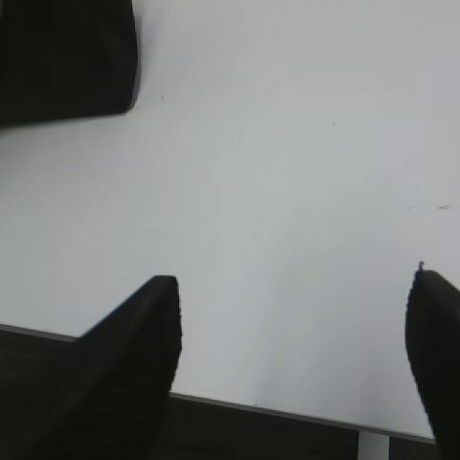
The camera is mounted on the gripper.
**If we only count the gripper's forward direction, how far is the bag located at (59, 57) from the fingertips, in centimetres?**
31.0 centimetres

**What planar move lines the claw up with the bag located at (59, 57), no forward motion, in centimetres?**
18.7 centimetres to the left / 2.8 centimetres up

